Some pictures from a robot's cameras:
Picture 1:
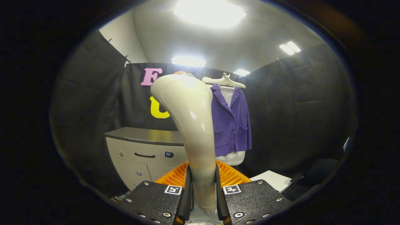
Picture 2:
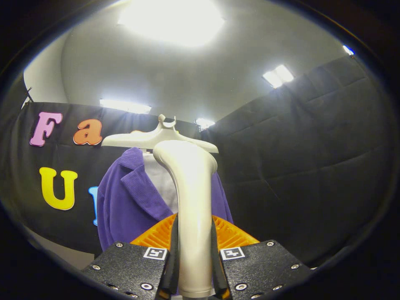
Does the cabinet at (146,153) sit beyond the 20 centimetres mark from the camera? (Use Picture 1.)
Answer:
yes
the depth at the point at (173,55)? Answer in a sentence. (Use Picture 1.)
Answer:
The point at (173,55) lies at roughly 223.6 centimetres from the camera.
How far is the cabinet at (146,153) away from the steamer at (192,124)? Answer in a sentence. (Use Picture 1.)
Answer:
The cabinet at (146,153) and the steamer at (192,124) sit about 45.5 centimetres from each other.
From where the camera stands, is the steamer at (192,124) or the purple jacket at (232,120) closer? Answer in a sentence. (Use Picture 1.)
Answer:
Looking at the steamer at (192,124) and the purple jacket at (232,120), the camera sits closer to the steamer.
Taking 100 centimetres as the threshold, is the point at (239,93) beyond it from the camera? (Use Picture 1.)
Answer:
no
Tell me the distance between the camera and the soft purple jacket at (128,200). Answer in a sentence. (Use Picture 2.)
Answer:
Measured from the camera, the soft purple jacket at (128,200) is 26.0 centimetres away.
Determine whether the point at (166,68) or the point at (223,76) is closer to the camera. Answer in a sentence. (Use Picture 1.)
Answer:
Weighing the point at (166,68) against the point at (223,76) for camera distance, the nearer is the point at (223,76).
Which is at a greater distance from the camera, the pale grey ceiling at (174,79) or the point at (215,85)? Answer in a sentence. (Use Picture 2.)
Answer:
Looking at the pale grey ceiling at (174,79) and the point at (215,85), the one further back is the point at (215,85).
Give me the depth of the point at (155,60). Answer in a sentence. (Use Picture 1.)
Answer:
Along the camera's viewing axis, the point at (155,60) is 238.1 centimetres out.
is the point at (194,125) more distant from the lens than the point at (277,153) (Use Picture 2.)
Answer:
yes
